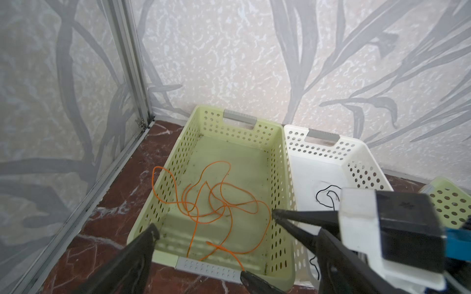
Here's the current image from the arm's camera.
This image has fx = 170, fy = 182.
Question: How much further along its pointing direction must the tool tip go to reach the level of the green basket at [210, 141]? Tell me briefly.
Answer: 327 mm in the pointing direction.

Question: Left/right offset of the green basket at [210, 141] with respect to the end effector? Tell me briefly.
Answer: About 59 mm to the left, I think.

